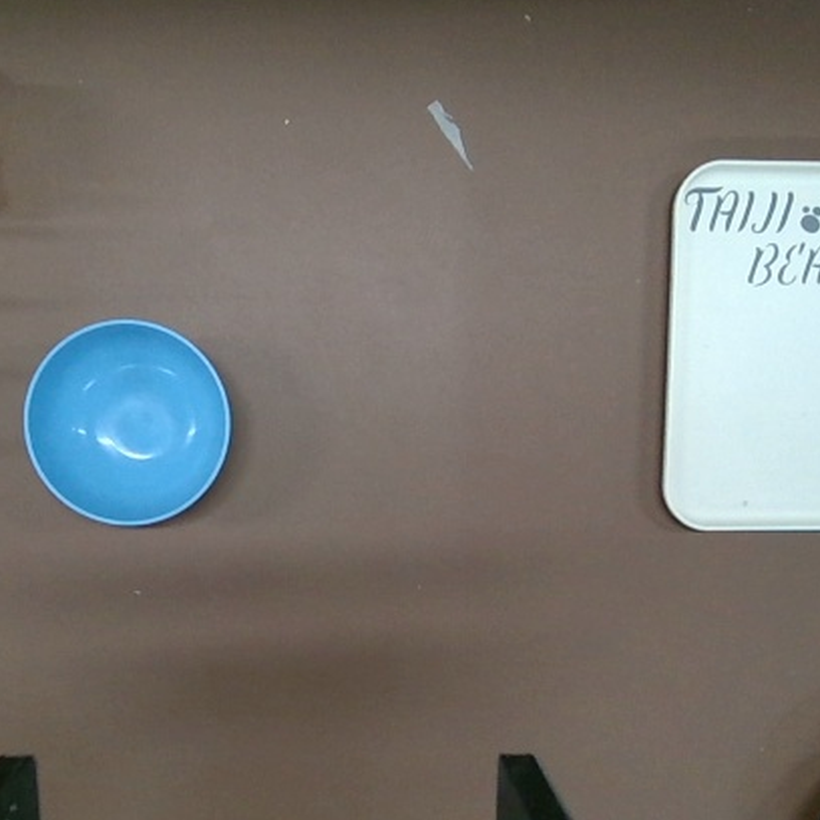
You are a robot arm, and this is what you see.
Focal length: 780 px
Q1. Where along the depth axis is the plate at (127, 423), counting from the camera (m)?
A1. roughly 0.545 m

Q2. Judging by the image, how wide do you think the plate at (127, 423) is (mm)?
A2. roughly 135 mm

